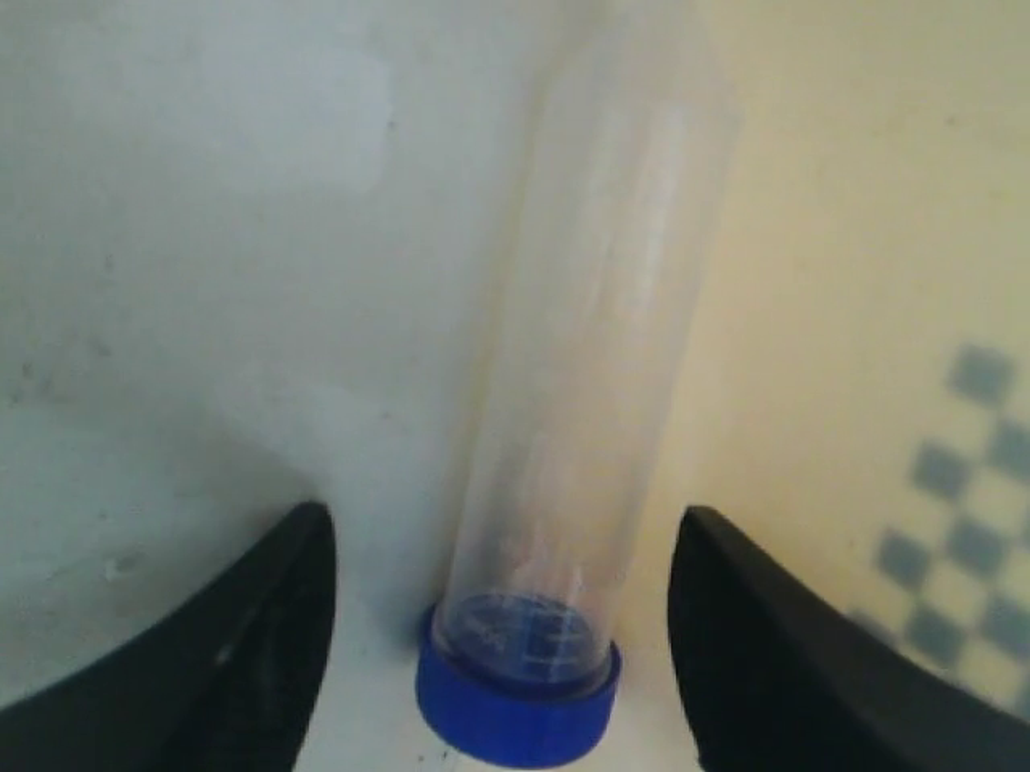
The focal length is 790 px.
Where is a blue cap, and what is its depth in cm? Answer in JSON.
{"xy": [506, 727], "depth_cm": 12.4}
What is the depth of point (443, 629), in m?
0.136
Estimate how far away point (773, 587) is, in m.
0.093
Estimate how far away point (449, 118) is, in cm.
10.9
